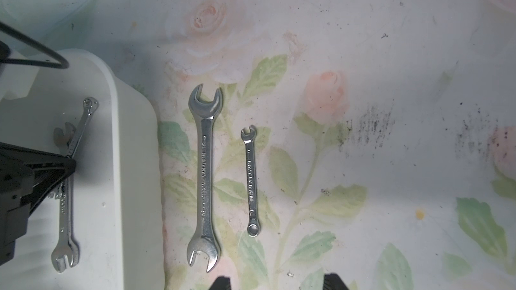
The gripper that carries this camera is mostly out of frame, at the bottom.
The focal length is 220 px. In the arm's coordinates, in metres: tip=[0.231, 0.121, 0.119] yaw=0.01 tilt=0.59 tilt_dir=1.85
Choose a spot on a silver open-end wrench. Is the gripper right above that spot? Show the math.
Silver open-end wrench: at (64, 255)
Going straight down, the gripper lands at: (291, 229)
Offset right in the picture ≈ -0.247 m
Offset up in the picture ≈ -0.035 m
Picture right, in the arm's axes = (cos(yaw), sin(yaw)) = (cos(0.01), sin(0.01)) = (1.000, 0.010)
Picture up, in the arm's axes = (-sin(yaw), cos(yaw)) = (-0.010, 1.000)
Move = offset right · picture right + offset up · picture up = -0.247 · (1.000, 0.010) + (-0.035) · (-0.010, 1.000) = (-0.247, -0.037) m
Target = tip + move = (0.231, 0.121) + (-0.247, -0.037) = (-0.016, 0.084) m
Distance to move = √((-0.247)² + (-0.037)²) = 0.250 m
Lined up (within 0.02 m)? 0.250 ≥ 0.02, so no
